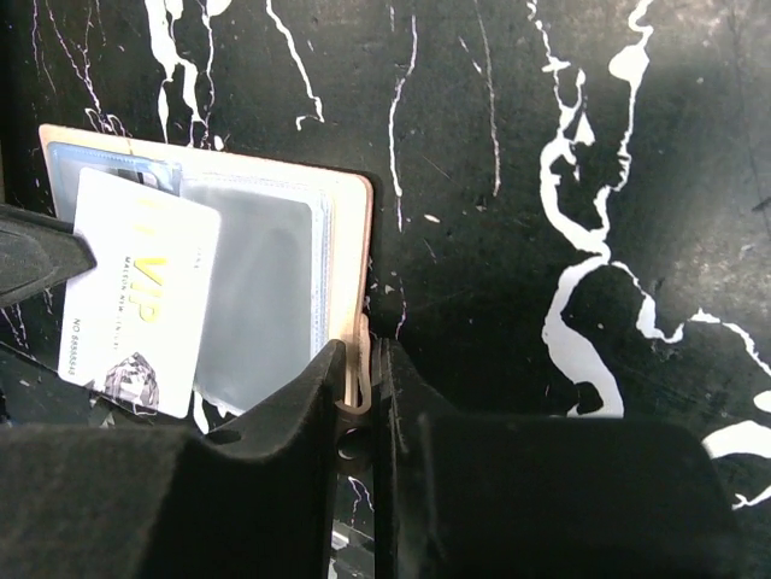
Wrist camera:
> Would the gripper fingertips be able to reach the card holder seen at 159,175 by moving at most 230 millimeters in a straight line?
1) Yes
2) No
1
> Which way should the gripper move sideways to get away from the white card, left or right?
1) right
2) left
1
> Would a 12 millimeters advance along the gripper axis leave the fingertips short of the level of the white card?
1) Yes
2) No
1
